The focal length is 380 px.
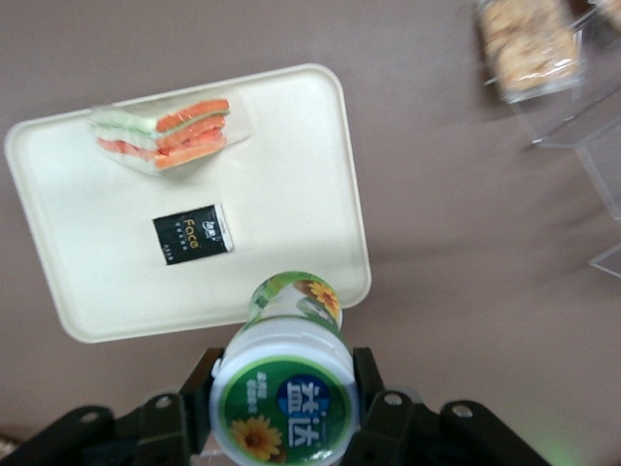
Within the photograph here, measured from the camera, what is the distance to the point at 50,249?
1.476ft

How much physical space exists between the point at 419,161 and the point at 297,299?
0.939ft

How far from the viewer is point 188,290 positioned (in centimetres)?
44.8

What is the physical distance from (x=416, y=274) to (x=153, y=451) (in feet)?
1.259

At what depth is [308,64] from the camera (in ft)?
1.284

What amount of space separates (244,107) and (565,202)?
0.365 m

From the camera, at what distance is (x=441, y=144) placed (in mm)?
401

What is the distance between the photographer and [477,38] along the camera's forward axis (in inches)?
14.86

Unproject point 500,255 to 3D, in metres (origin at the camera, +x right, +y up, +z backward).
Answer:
(0.210, -0.025, -0.422)

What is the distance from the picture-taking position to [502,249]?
42.0 cm

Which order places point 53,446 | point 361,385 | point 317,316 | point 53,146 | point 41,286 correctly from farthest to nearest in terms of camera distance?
point 41,286, point 53,146, point 317,316, point 361,385, point 53,446

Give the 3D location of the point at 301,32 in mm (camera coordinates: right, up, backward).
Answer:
(-14, 210, -387)

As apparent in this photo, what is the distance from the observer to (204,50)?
1.301 feet

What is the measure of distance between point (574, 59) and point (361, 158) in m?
0.209

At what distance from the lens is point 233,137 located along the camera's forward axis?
0.410m

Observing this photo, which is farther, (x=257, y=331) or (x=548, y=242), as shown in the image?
(x=548, y=242)

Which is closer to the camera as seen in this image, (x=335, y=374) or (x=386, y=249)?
(x=335, y=374)
